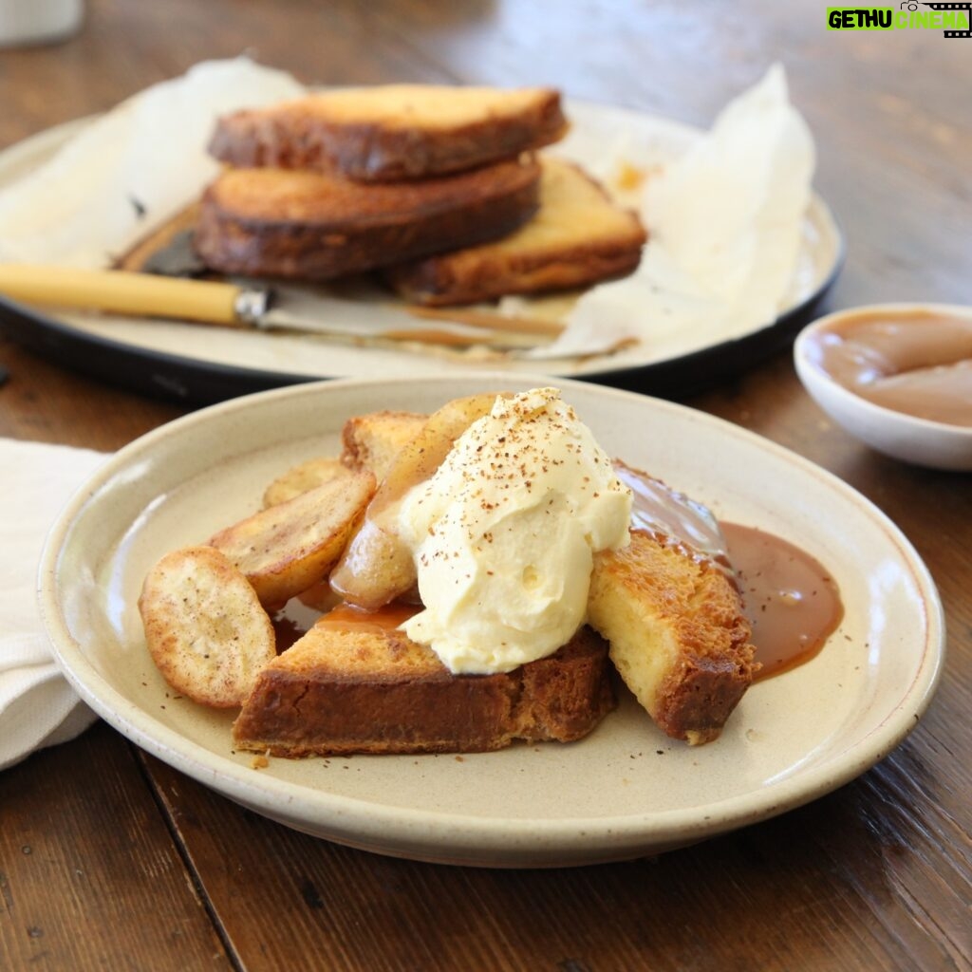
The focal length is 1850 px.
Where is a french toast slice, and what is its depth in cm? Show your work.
Position in the image: (414, 696)
Edges: (245, 701), (612, 693)
Size in the image = sqrt((612 - 245)^2 + (701 - 693)^2) = 367 px
Real size ≈ 8.8 cm
Depth = focal length * real size / size in the image = 1850 * 8.8 / 367 = 44.4 cm
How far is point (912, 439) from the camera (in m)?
0.588
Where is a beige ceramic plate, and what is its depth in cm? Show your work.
Position in the image: (516, 780)
Edges: (40, 583), (931, 692)
Size in the image = sqrt((931 - 40)^2 + (692 - 583)^2) = 898 px
Real size ≈ 22.4 cm
Depth = focal length * real size / size in the image = 1850 * 22.4 / 898 = 46.1 cm
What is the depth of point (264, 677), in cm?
43.8
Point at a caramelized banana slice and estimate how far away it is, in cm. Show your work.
Position in the image: (377, 532)
Edges: (352, 602), (471, 396)
Size in the image = sqrt((471 - 352)^2 + (602 - 396)^2) = 238 px
Real size ≈ 6.1 cm
Depth = focal length * real size / size in the image = 1850 * 6.1 / 238 = 47.4 cm
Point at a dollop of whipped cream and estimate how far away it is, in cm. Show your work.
Position in the image: (512, 533)
Edges: (460, 672), (558, 392)
Size in the image = sqrt((558 - 460)^2 + (672 - 392)^2) = 297 px
Real size ≈ 7.2 cm
Depth = focal length * real size / size in the image = 1850 * 7.2 / 297 = 44.8 cm
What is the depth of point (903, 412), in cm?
59.2
